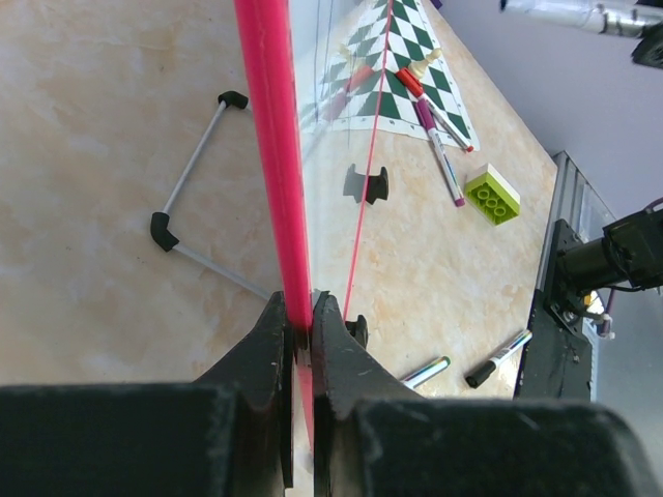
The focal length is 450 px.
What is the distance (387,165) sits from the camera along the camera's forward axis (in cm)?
47.4

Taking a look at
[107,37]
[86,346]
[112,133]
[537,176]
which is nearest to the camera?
[86,346]

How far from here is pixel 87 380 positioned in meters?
0.223

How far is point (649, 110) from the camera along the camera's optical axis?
75.8 cm

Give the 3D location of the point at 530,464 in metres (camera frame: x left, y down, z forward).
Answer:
(-0.017, 0.019, 0.040)

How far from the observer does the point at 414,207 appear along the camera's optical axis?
47.6cm

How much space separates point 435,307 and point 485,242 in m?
0.149

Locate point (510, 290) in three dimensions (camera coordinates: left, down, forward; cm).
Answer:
(-20.7, 4.9, 53.5)

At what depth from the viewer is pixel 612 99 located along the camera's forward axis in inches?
30.23

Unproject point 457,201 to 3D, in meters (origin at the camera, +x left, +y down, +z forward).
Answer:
(-0.145, -0.055, 0.531)

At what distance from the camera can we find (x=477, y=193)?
0.553 m

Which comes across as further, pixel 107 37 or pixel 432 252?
pixel 432 252

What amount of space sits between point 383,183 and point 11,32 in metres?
0.297

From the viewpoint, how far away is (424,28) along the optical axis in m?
0.669

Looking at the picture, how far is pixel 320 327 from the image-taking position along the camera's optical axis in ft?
0.368

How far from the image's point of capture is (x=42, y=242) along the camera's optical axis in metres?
0.232

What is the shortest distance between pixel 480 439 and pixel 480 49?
876 mm

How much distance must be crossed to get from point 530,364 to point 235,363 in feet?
1.589

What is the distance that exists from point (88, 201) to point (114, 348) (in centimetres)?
8.9

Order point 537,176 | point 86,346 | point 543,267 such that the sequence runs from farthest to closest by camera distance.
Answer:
point 537,176, point 543,267, point 86,346

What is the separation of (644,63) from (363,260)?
251 mm

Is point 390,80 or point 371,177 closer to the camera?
point 371,177

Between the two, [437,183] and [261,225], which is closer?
[261,225]
